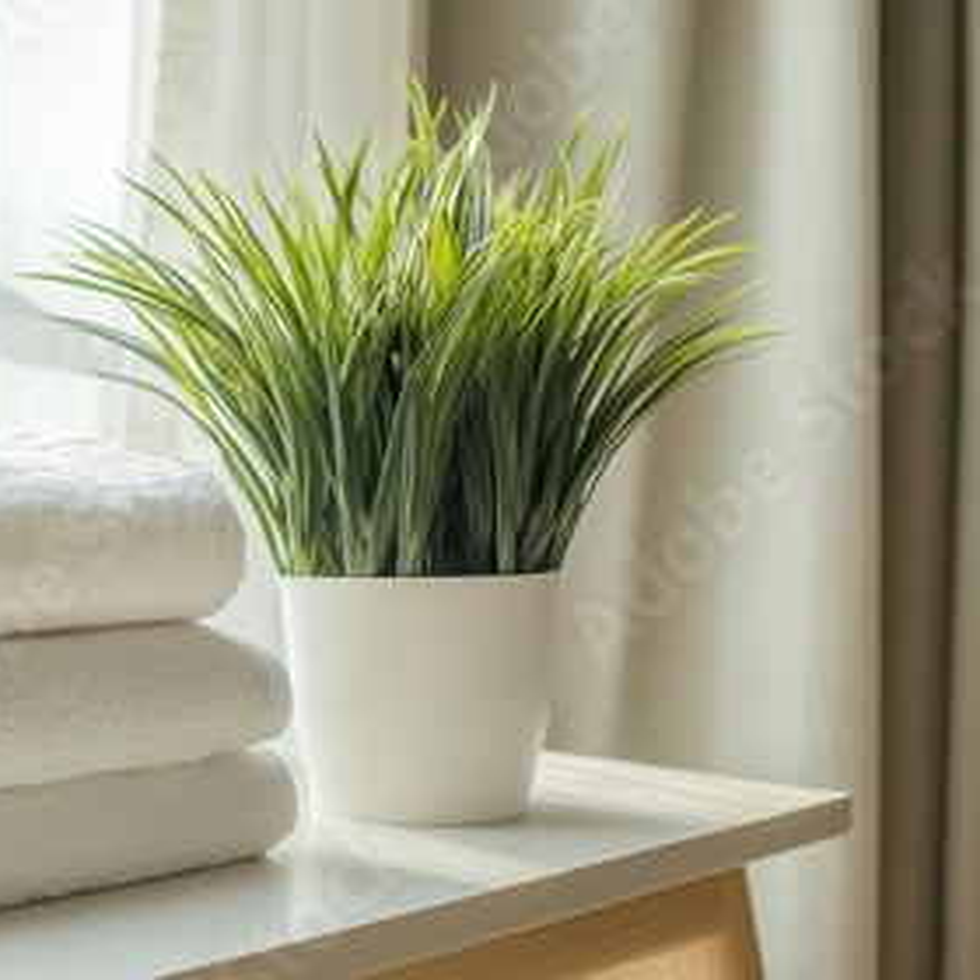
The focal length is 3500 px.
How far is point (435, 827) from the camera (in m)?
1.661
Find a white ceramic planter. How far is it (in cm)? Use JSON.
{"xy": [421, 691], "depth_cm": 164.8}
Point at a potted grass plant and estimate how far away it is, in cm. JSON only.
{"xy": [418, 421], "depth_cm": 165.7}
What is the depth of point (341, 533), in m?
1.681
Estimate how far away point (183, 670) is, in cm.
153.7
